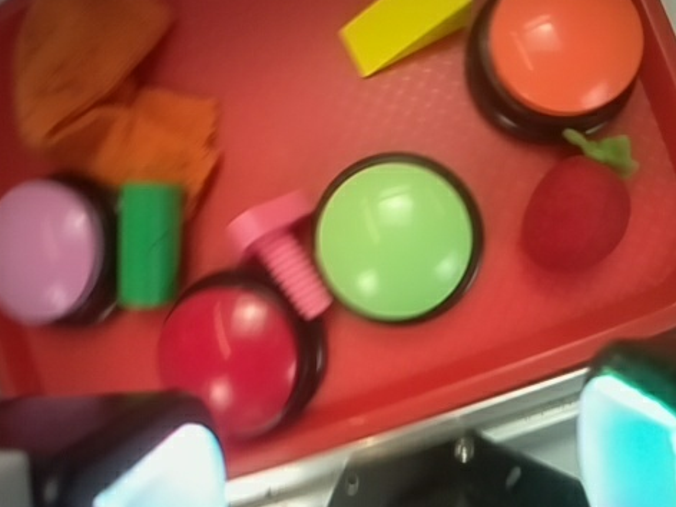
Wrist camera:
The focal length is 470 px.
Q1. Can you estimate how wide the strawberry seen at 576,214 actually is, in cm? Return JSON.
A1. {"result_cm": 4.3}

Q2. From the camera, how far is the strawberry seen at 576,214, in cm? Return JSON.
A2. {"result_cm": 20.3}

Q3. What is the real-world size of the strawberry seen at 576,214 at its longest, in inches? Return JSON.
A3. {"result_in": 2.5}

